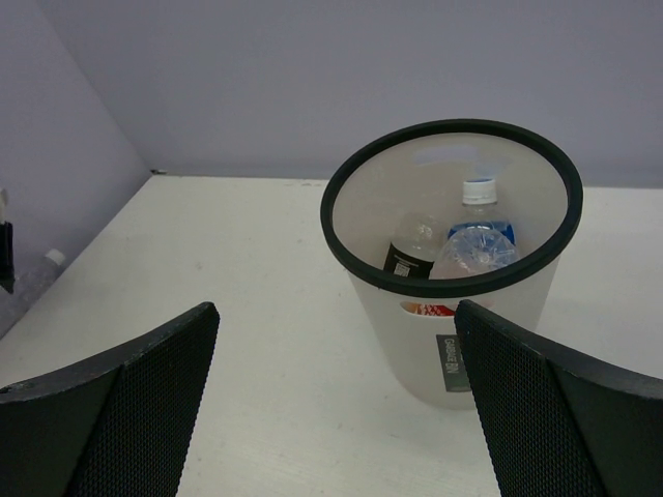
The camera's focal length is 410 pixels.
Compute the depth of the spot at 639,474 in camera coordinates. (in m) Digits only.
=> 0.062
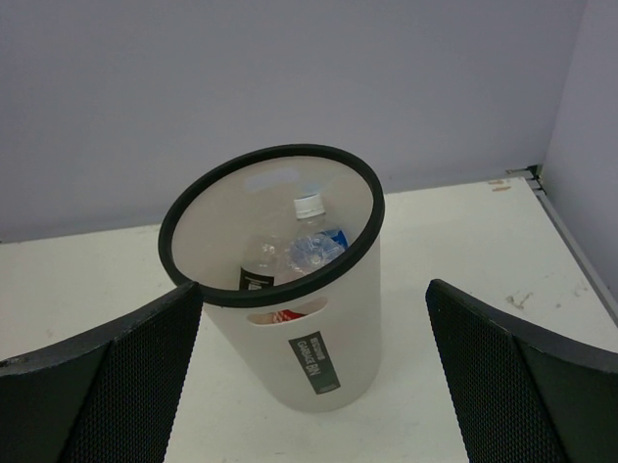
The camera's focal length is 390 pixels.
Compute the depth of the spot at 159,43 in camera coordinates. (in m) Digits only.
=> 0.562
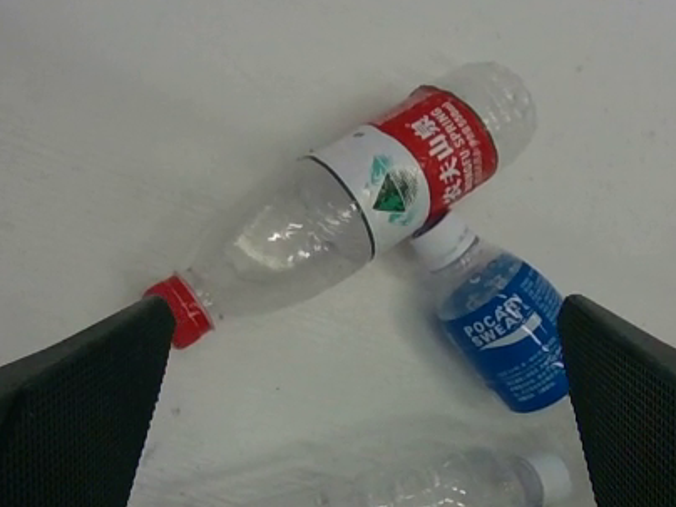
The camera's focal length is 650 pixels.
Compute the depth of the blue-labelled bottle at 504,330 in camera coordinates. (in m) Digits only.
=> 0.332
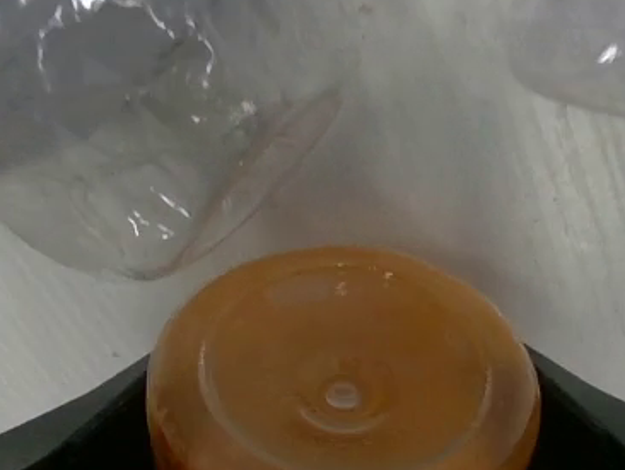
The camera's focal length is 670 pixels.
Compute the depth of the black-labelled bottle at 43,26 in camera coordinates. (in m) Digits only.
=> 0.078
